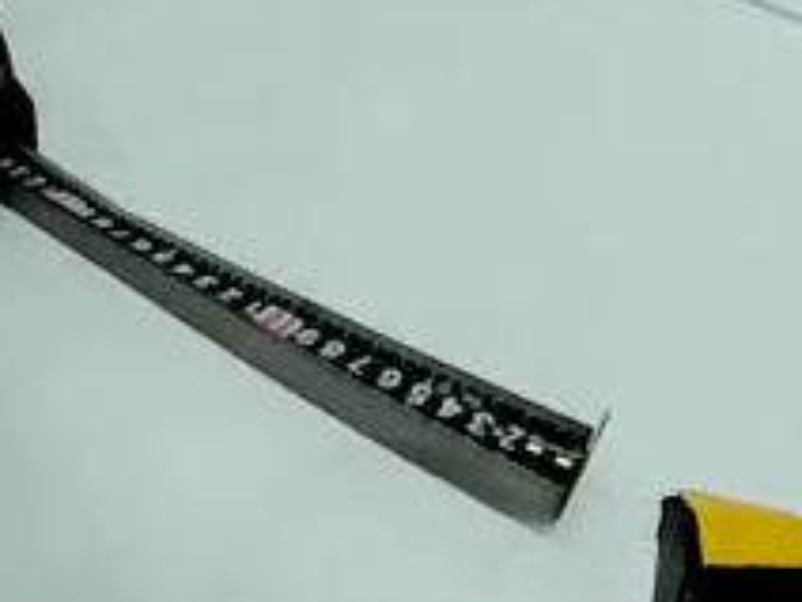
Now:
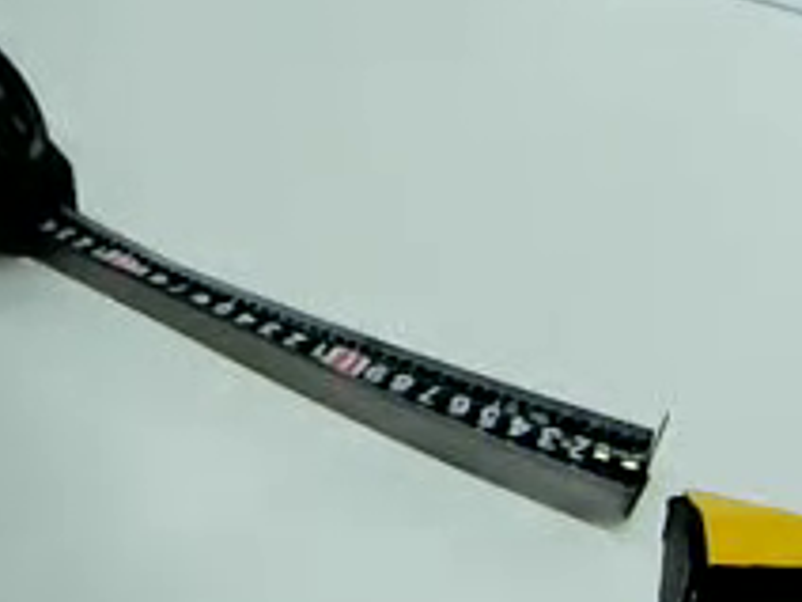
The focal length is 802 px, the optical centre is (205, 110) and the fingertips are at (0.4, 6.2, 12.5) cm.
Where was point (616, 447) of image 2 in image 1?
[551, 440]
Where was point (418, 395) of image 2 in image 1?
[347, 364]
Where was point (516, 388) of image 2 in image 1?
[451, 367]
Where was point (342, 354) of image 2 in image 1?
[275, 313]
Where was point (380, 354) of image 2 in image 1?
[314, 317]
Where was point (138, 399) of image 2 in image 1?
[69, 342]
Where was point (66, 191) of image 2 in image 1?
[26, 129]
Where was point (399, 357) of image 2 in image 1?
[333, 323]
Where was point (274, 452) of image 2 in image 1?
[194, 407]
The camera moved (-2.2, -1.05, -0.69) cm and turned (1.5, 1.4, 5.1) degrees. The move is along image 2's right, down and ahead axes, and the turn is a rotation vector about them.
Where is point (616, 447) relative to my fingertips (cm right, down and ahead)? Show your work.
Same point in image 1: (551, 440)
Lens distortion: too large to triangulate
Estimated depth: about 19.4 cm
Right of the camera: about 11.8 cm
Down from the camera: about 9.7 cm
Offset = (right, down, depth) - fingertips = (11.8, 9.7, 19.4) - (0.4, 6.2, 12.5) = (11.4, 3.5, 6.9) cm
Between the fingers? no
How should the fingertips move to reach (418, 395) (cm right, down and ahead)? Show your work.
Same point in image 1: (347, 364)
Lens distortion: too large to triangulate
Estimated depth: about 22.7 cm
Right of the camera: about 6.4 cm
Down from the camera: about 8.7 cm
Offset = (right, down, depth) - fingertips = (6.4, 8.7, 22.7) - (0.4, 6.2, 12.5) = (6.0, 2.5, 10.2) cm
Between the fingers? no
